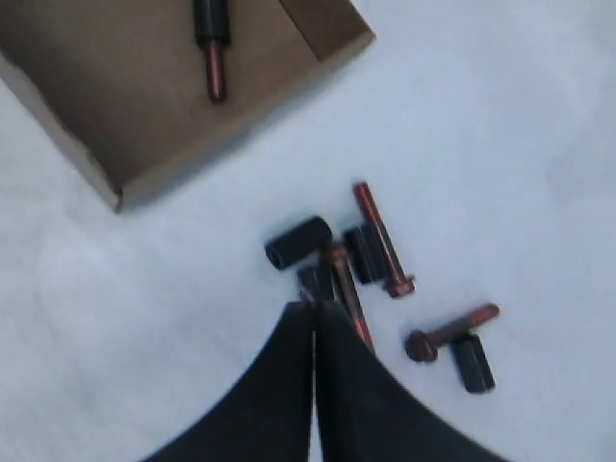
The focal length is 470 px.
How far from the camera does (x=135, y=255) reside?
0.746ft

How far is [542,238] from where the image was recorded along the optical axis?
344 millimetres

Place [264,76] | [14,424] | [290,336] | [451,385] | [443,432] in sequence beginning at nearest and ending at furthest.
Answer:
[443,432] → [290,336] → [14,424] → [264,76] → [451,385]

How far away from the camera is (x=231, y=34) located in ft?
0.827

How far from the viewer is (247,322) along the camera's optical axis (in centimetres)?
24.9

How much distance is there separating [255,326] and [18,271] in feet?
0.368

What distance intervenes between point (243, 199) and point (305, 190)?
0.037 m

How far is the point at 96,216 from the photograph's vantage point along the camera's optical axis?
8.70 inches

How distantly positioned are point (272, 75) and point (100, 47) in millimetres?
86

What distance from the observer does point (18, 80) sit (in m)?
0.170

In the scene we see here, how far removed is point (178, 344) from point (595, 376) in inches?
12.17

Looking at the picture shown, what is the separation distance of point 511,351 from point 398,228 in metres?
0.122

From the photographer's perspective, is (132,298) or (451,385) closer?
(132,298)

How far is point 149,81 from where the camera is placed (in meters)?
0.238

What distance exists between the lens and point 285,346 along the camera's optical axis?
0.092 meters

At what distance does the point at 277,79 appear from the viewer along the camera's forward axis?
0.261 meters

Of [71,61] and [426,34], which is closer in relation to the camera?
[71,61]

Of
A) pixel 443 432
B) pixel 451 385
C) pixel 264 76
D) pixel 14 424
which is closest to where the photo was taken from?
pixel 443 432

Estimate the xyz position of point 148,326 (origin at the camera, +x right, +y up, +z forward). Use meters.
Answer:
(-0.077, -0.056, 0.229)

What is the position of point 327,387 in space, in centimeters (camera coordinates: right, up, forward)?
(0.3, -3.2, 8.5)

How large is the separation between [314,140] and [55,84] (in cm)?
13.1

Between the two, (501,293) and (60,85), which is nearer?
(60,85)

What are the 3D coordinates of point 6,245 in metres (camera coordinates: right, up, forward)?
(-0.130, -0.015, 0.206)
